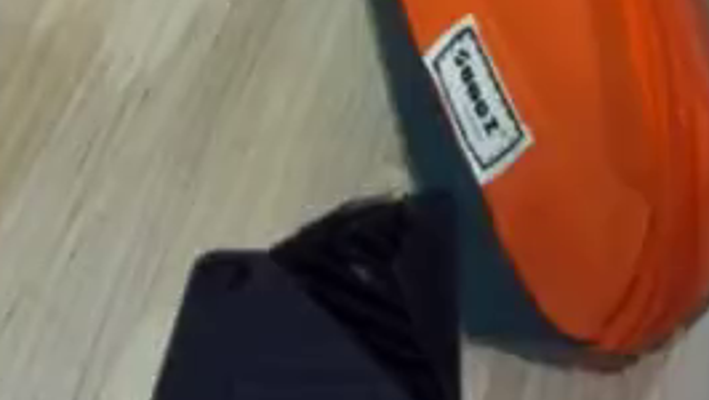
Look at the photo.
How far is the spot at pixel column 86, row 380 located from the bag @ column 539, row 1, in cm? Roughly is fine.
That's roughly 15cm.
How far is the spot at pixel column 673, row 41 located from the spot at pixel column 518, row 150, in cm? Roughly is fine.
That's roughly 4cm.
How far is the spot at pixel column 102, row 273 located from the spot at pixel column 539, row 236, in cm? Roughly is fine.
That's roughly 12cm.
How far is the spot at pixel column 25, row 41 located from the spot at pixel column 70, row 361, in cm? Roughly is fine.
That's roughly 10cm.
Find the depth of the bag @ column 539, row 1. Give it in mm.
That's 211mm.
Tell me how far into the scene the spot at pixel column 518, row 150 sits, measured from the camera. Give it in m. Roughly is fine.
Roughly 0.22m from the viewpoint.
